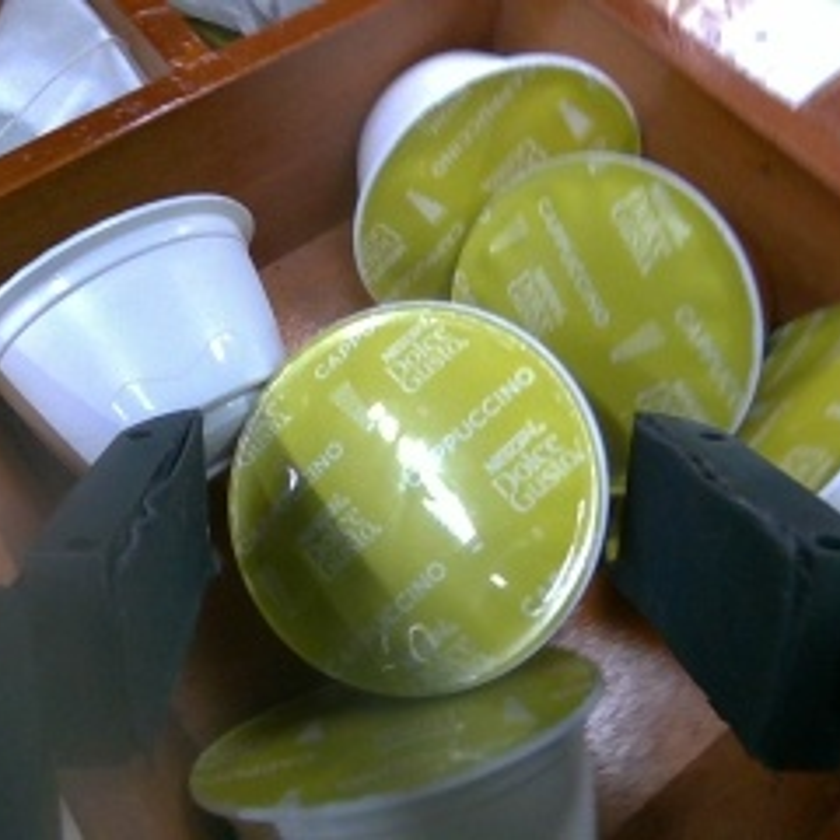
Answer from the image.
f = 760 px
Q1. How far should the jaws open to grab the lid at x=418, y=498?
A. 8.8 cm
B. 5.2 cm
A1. B. 5.2 cm

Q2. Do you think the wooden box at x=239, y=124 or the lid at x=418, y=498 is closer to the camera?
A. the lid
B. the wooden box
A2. A. the lid

